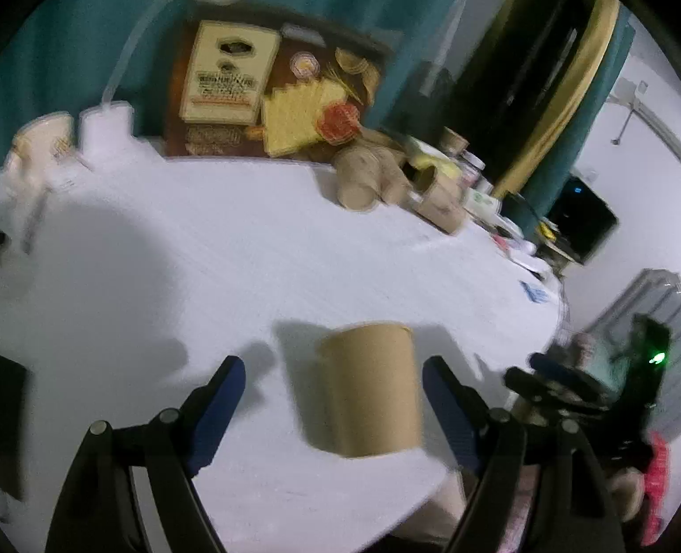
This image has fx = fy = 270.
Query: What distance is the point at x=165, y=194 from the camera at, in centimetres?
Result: 27.0 centimetres.
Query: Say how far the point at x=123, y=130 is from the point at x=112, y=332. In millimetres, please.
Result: Best guess: 338 millimetres.
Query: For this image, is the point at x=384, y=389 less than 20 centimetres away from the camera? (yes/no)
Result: yes
